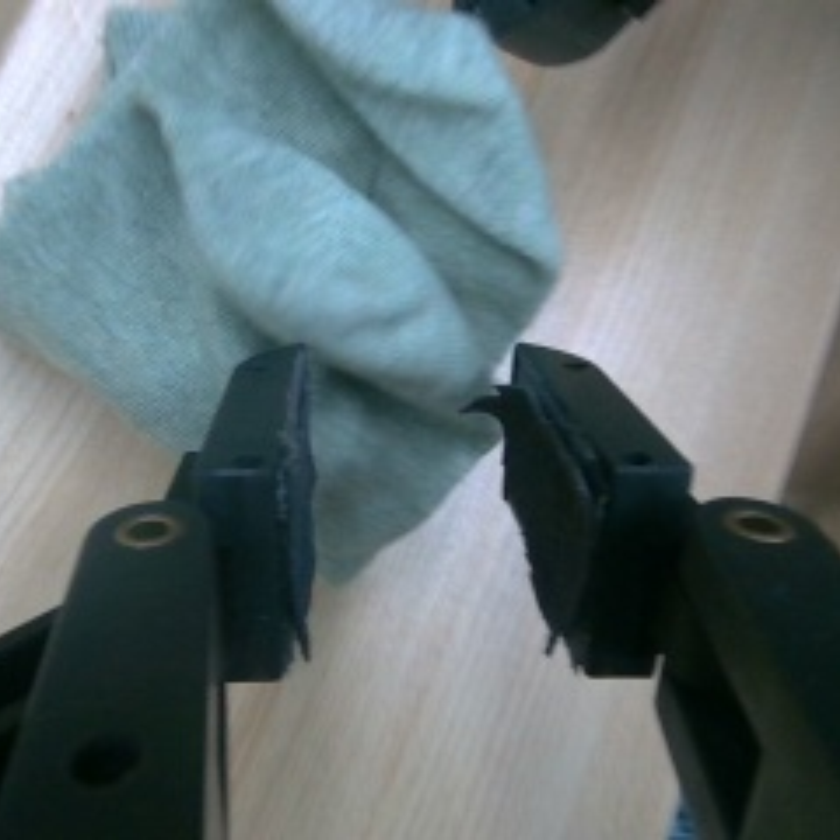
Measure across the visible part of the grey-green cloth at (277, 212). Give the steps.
Actual size ~ 6.8 cm
Endpoints: (106, 90), (491, 364)
Size in pixels = sqrt((491 - 106)**2 + (364 - 90)**2) = 473 px
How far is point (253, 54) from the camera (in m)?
0.113
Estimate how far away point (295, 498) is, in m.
0.083
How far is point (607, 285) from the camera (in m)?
0.156
